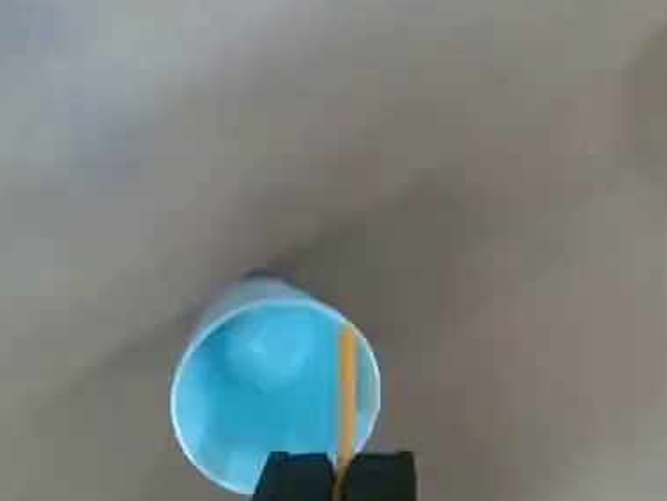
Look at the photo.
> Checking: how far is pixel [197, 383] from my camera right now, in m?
0.299
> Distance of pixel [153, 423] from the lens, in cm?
33.6
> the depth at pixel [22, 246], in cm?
30.5
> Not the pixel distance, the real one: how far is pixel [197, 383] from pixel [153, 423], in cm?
5.4
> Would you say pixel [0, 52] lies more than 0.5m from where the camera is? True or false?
False.
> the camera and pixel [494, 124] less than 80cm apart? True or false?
True.
